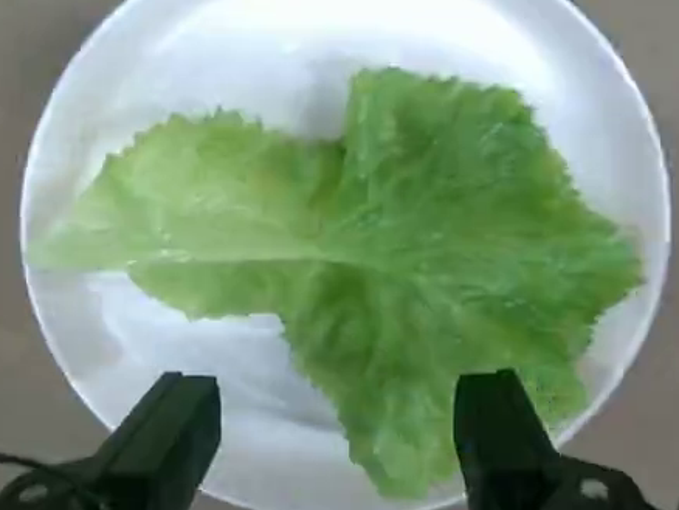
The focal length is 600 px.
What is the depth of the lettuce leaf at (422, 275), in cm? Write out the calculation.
Actual size ~ 14.5 cm
Edges: (188, 119), (578, 379)
Apparent size = sqrt((578 - 188)**2 + (379 - 119)**2) = 469 px
Distance from the camera = focal length * actual size / apparent size = 600 * 14.5 / 469 = 18.6 cm
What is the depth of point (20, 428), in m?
0.206
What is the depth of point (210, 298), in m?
0.181
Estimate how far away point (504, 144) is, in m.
0.175
